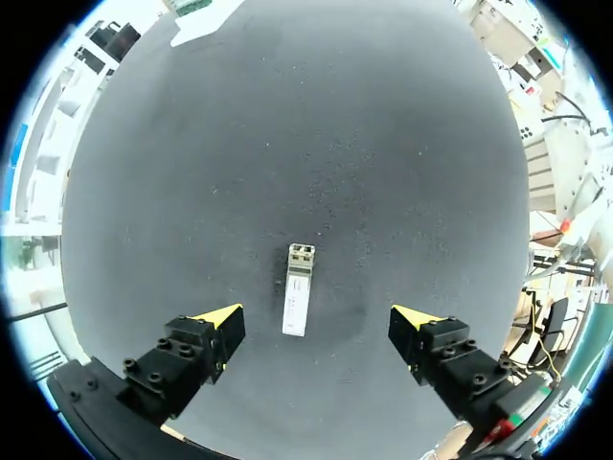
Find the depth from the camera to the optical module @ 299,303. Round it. 4 in
